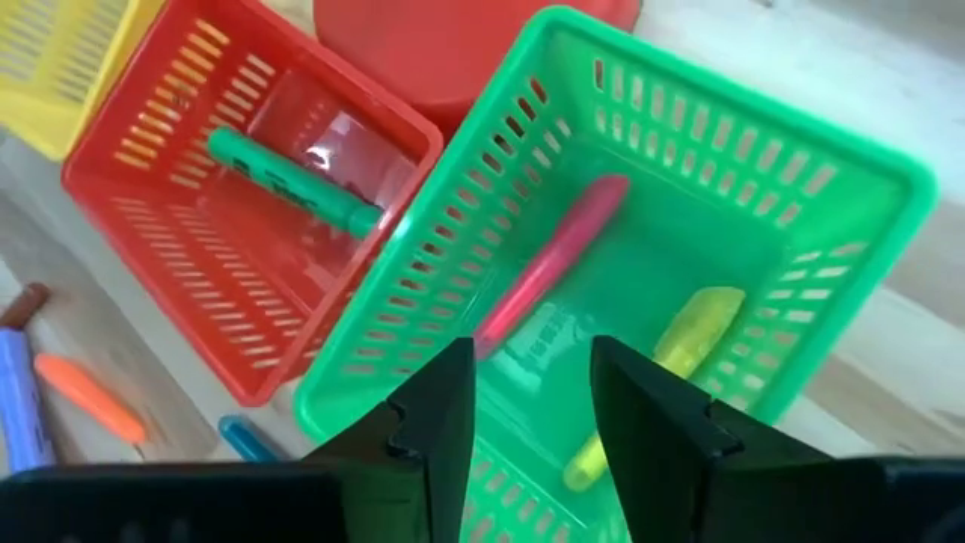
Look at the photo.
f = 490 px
- If the gripper swept sideways toward the yellow-green marker @ (680, 355), which of its sides, left or right, would the gripper reach first, as seen from the camera?
= left
- From the wrist camera's view, on which side of the gripper, left or right, could another object sit while sharing the yellow-green marker @ (680, 355)'s side?
= right
